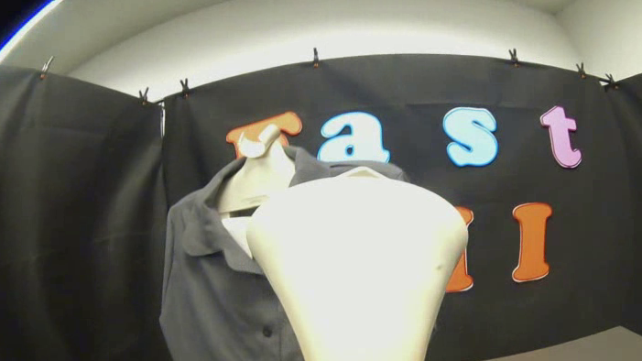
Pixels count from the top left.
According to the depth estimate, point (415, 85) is 53.9 centimetres from the camera.
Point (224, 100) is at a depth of 60.1 centimetres.
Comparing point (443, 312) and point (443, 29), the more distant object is point (443, 29).
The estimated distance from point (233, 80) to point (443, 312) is 70.5 centimetres.
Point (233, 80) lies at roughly 60.4 centimetres from the camera.
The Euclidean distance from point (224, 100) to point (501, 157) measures 57.7 centimetres.
